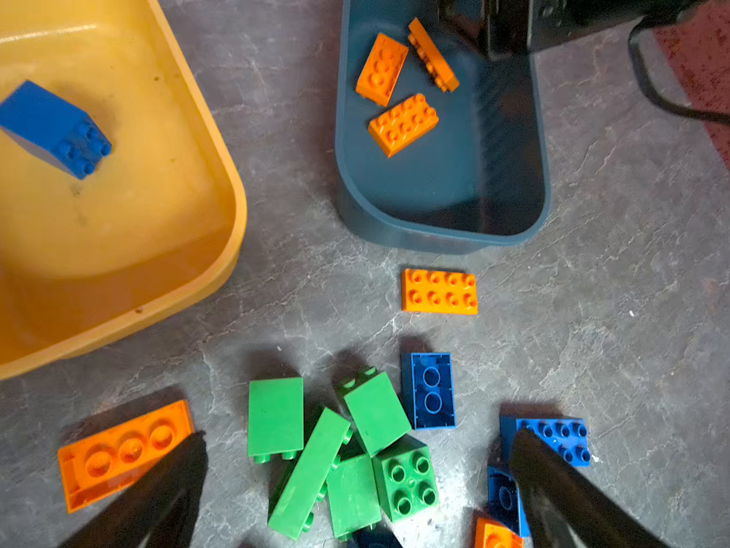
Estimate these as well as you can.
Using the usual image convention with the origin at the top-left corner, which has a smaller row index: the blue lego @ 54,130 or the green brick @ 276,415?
the blue lego
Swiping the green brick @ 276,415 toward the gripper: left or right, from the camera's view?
right
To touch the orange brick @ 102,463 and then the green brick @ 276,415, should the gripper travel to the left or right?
right
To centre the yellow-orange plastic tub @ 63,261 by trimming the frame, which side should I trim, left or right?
right
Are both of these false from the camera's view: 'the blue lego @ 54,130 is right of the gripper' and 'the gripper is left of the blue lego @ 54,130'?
yes
